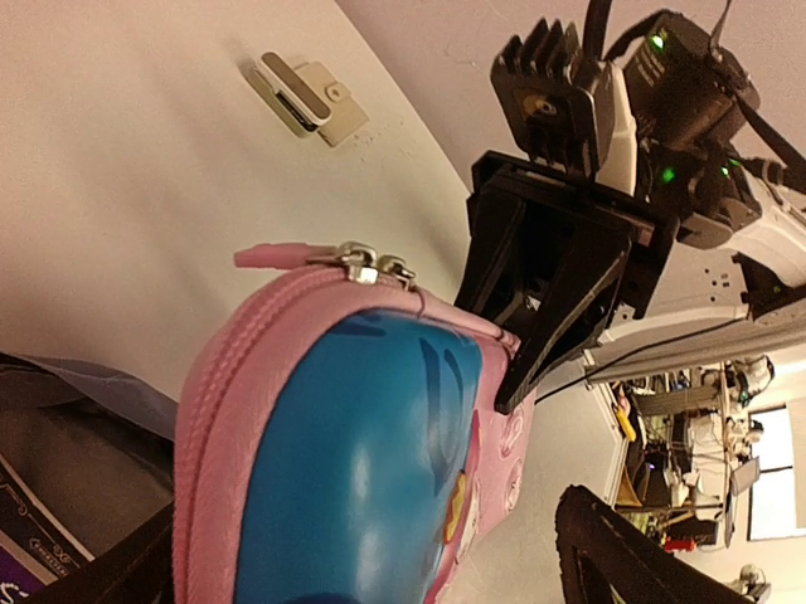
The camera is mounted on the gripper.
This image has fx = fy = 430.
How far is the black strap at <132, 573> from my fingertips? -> About 6 centimetres.
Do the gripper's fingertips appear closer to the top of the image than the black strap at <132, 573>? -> Yes.
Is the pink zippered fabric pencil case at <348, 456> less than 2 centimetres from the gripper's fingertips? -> no
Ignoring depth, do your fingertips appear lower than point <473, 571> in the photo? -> No.
